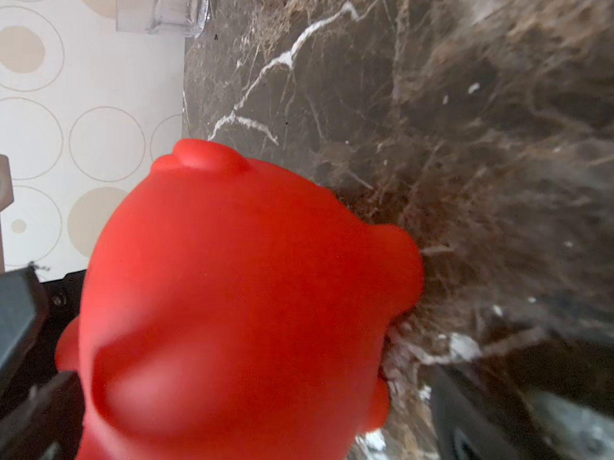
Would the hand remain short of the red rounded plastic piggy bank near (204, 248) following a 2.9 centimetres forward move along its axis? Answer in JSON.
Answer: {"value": false}
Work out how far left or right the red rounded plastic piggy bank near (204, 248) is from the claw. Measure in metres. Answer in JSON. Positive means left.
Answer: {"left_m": 0.015}
